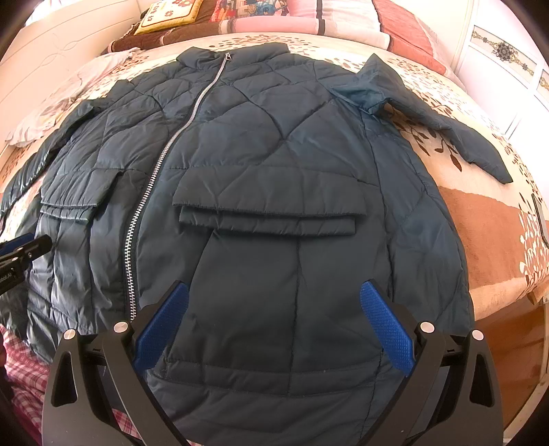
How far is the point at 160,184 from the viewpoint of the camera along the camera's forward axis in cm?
15.6

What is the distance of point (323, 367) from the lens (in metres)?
0.108

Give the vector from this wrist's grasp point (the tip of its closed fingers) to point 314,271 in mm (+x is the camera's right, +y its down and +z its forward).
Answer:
(26, -5, 4)

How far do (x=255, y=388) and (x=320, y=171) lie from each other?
0.559 feet

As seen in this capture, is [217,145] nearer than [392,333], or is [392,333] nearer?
[392,333]

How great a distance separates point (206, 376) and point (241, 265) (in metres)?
0.081

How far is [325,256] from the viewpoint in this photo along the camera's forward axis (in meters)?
0.137

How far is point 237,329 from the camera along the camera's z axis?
117 mm

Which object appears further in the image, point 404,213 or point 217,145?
point 217,145

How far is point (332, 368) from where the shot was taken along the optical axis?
0.351 feet

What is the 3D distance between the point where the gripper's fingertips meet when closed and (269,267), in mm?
11

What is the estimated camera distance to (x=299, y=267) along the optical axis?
135mm

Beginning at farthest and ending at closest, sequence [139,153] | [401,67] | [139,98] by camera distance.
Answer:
1. [401,67]
2. [139,98]
3. [139,153]

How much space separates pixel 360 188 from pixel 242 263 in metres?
0.105

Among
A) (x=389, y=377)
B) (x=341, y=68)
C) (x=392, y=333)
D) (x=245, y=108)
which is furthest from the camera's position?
(x=341, y=68)

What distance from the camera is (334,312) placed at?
0.394 feet

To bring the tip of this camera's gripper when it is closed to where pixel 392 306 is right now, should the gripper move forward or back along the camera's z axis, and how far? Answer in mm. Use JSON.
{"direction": "back", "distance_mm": 52}

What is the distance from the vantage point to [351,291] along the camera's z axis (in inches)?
4.91

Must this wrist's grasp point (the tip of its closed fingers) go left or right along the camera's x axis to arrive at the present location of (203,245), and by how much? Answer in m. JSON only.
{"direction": "left", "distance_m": 0.049}

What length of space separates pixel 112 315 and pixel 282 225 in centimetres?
15.2

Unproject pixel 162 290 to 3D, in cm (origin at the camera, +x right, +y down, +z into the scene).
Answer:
(-7.6, 4.6, 12.6)

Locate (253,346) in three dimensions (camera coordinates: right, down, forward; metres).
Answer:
(-0.012, 0.075, 0.114)

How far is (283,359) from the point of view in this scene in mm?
111

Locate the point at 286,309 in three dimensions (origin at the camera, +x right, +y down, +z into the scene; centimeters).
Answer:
(0.8, 5.3, 12.2)

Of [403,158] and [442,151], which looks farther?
[442,151]

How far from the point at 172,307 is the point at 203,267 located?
4.9cm

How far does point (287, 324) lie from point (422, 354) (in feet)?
0.275
